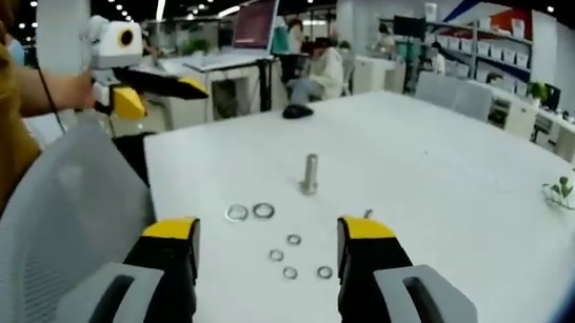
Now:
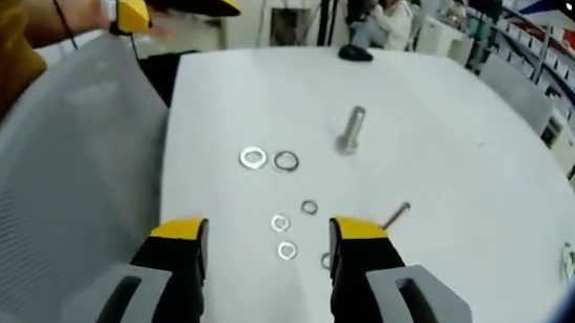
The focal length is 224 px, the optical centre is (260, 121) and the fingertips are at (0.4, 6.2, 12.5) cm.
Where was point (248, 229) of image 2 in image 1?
[247, 267]
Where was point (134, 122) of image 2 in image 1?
[119, 201]
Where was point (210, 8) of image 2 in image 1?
[182, 92]
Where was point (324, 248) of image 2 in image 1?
[320, 262]
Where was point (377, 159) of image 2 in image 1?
[339, 192]
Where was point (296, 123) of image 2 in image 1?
[262, 180]
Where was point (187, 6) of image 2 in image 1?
[162, 90]
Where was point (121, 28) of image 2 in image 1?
[113, 115]
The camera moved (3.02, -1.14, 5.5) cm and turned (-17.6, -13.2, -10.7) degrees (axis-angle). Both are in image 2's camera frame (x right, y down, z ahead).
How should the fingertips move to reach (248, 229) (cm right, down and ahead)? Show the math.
Same point in image 1: (247, 267)
Lens distortion: too large to triangulate
Estimated depth: about 20.1 cm
Right of the camera: about -1.2 cm
Down from the camera: about 10.6 cm
From the fingertips = (right, down, depth) - fingertips = (-1.2, 10.6, 20.1) - (0.4, 6.2, 12.5) = (-1.6, 4.4, 7.6) cm
Between the fingers? no
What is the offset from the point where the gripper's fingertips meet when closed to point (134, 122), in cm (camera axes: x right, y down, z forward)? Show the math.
Same point in image 1: (119, 201)
Lens distortion: too large to triangulate
Estimated depth: about 27.2 cm
Right of the camera: about -17.3 cm
Down from the camera: about 0.2 cm
From the fingertips = (right, down, depth) - fingertips = (-17.3, 0.2, 27.2) - (0.4, 6.2, 12.5) = (-17.7, -6.0, 14.7) cm
Between the fingers? no
